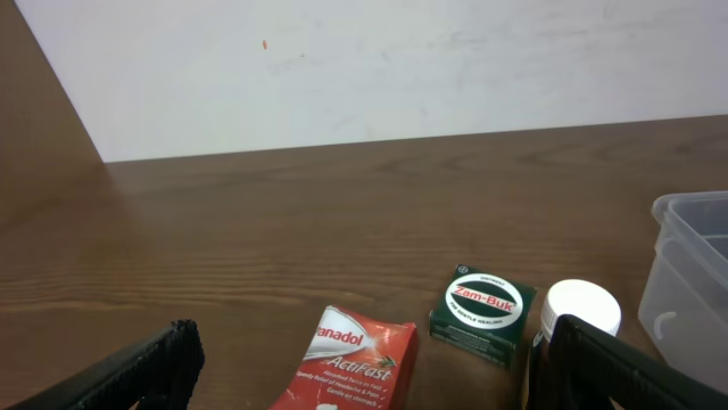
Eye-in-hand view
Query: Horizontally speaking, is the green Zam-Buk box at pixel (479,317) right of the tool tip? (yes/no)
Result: yes
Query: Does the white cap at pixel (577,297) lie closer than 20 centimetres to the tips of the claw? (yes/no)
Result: yes
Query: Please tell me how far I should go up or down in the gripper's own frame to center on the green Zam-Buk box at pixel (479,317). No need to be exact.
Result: The up/down offset of the green Zam-Buk box at pixel (479,317) from the tool axis, in the gripper frame, is 12 centimetres down.
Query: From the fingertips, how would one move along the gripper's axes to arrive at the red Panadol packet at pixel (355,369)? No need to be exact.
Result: 1 centimetre left, 12 centimetres down and 9 centimetres forward, gripper frame.
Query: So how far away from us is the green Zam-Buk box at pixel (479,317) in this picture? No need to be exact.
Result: Somewhere near 27 centimetres.
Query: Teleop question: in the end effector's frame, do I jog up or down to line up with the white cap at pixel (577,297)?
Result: To aim directly at the white cap at pixel (577,297), the end effector must shift, in its own frame, down.
